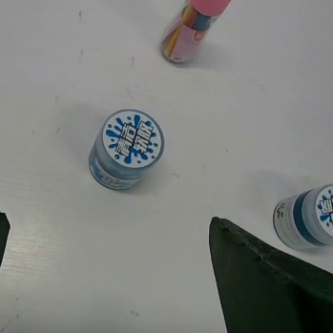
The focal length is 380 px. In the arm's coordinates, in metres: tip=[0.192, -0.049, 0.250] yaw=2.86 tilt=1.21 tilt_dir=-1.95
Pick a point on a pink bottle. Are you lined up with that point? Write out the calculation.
Pink bottle: pixel (200, 13)
Where the gripper would land if lowered vertically: (54, 271)
Gap right in the image ≈ 0.127 m
Gap up in the image ≈ 0.260 m
Image right, in the arm's axes = (cos(yaw), sin(yaw)) = (cos(2.86), sin(2.86)) = (-0.961, 0.278)
Image up, in the arm's axes = (-sin(yaw), cos(yaw)) = (-0.278, -0.961)
Move = gap right * image right + gap up * image up = 0.127 * (-0.961, 0.278) + 0.260 * (-0.278, -0.961) = (-0.194, -0.215) m
Target = tip + move = (0.192, -0.049) + (-0.194, -0.215) = (-0.002, -0.264) m
Distance to move = sqrt((-0.194)^2 + (-0.215)^2) = 0.290 m
Lined up (within 0.02 m)? 0.290 >= 0.02, so no
